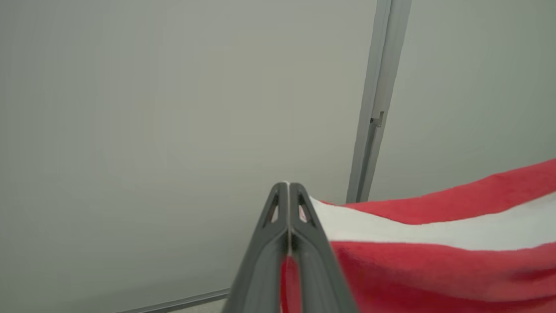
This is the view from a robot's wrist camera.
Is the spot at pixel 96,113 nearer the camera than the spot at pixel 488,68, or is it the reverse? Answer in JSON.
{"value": "spot at pixel 96,113"}
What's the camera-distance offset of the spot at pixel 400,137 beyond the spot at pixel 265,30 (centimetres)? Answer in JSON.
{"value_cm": 15.9}
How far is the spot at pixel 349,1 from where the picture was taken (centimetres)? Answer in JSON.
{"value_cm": 40.7}
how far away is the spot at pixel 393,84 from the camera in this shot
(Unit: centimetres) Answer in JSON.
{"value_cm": 49.2}
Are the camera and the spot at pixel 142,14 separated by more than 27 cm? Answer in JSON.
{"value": true}
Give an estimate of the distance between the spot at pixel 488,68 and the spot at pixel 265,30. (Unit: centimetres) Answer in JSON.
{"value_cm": 52.0}
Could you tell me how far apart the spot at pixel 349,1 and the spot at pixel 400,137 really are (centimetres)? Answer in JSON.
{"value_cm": 30.7}
